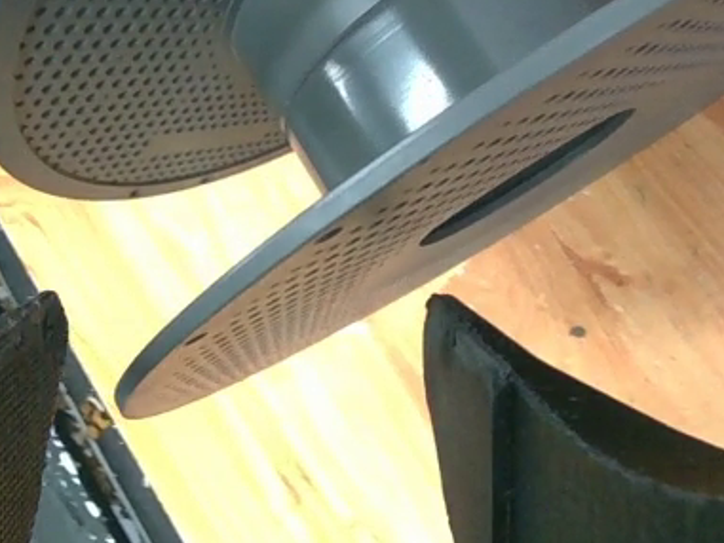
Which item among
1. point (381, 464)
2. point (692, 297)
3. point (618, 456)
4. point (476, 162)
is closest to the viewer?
point (618, 456)

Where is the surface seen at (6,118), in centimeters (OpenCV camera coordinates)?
(-6.3, -2.7, 13.8)

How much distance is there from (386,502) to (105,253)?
6.20 inches

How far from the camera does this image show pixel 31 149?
150mm

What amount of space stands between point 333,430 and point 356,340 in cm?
3.7

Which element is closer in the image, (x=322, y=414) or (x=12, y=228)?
(x=322, y=414)

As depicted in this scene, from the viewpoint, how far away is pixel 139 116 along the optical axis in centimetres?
16.1

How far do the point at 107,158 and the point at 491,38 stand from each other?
3.35 inches

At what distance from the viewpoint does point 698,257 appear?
27.0 centimetres

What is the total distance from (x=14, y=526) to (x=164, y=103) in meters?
0.09

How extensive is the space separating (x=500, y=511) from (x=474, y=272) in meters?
0.19

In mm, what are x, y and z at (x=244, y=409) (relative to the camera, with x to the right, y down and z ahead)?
(-48, 55, 334)

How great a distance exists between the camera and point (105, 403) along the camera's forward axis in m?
0.36

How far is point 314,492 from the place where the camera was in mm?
326

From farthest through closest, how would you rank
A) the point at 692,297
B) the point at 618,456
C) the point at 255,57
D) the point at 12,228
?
the point at 12,228
the point at 692,297
the point at 255,57
the point at 618,456

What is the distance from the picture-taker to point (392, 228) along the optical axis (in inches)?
4.85

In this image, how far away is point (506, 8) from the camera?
132 mm

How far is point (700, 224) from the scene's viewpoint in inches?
10.57

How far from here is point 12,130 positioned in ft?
0.47

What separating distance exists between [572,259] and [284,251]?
0.20m

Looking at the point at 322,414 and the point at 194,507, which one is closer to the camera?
the point at 322,414

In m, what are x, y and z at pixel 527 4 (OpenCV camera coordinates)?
(0.027, -0.043, 0.133)
